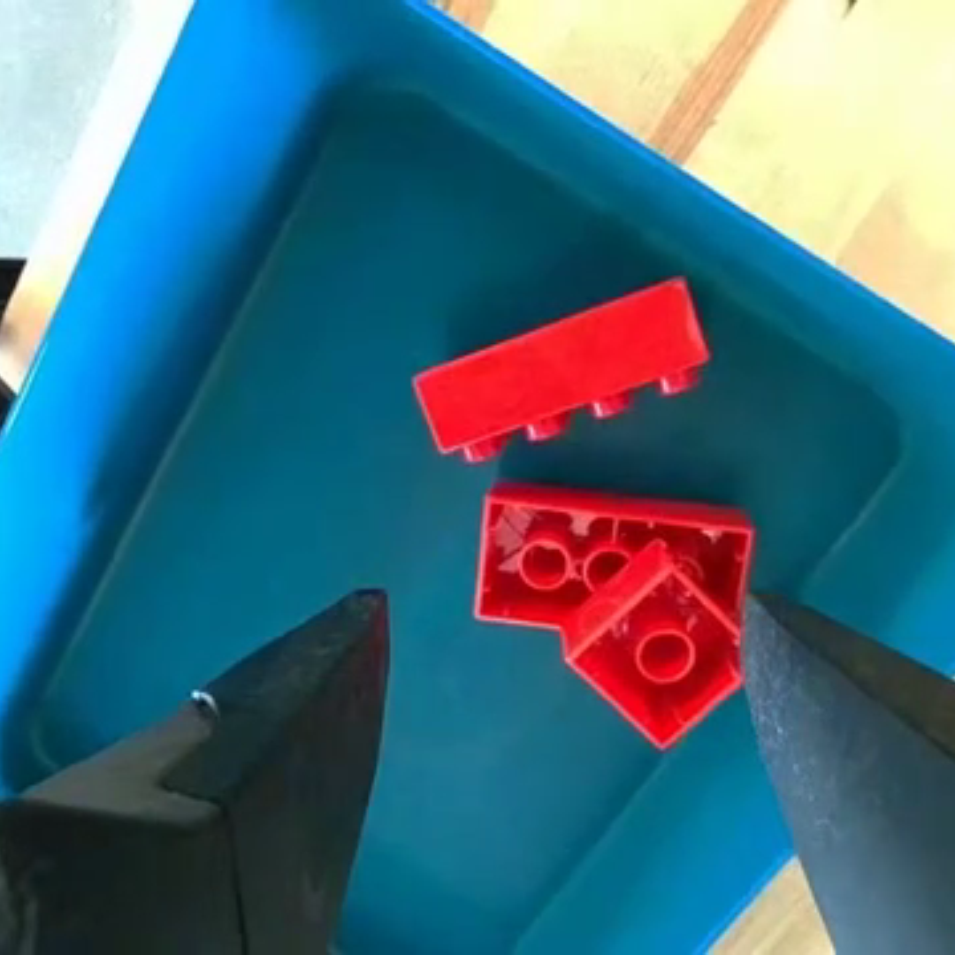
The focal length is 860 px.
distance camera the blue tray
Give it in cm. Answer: 22.3
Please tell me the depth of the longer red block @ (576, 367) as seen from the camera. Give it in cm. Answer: 19.2
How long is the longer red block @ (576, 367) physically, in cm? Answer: 6.5
